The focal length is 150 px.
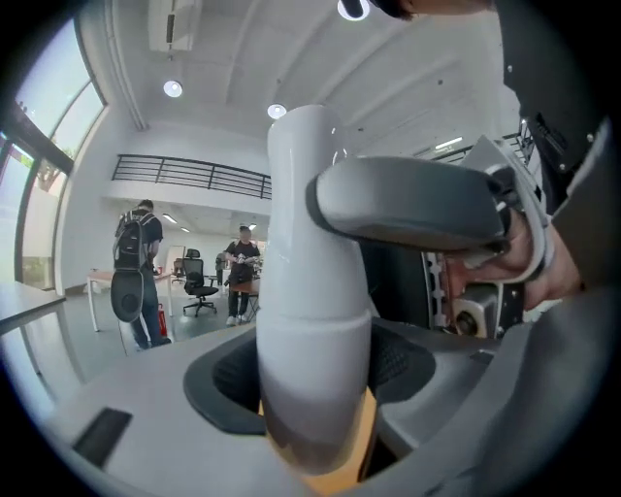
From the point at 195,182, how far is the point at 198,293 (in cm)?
383.4

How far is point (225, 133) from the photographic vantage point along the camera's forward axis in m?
4.635

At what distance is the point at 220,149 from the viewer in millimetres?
4576

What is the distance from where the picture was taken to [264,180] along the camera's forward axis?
5.513m

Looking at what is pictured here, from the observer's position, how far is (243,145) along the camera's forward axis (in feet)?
16.686

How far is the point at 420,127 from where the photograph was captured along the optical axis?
180.37 inches

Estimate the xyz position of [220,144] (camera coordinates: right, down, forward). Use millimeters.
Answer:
(-3503, -3977, 4566)

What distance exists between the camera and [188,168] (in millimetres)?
3951

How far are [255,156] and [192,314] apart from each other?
6.028 meters

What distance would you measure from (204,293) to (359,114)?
837.2 centimetres

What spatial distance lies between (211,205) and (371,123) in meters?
7.448

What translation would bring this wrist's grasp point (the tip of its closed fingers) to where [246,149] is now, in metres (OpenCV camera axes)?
(-2.617, -4.053, 5.074)

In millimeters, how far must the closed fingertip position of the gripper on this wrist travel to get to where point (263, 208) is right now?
5794

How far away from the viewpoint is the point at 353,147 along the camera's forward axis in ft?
22.227

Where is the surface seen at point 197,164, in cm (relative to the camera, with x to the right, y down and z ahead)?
(-404.1, -289.8, 411.0)

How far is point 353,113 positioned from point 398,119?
2.009m

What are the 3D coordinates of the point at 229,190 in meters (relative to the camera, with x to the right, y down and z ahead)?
(-2.940, -1.987, 4.801)

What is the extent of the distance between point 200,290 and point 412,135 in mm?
10183

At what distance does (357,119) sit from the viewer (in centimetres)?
510.4

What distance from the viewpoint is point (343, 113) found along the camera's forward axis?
4868 millimetres
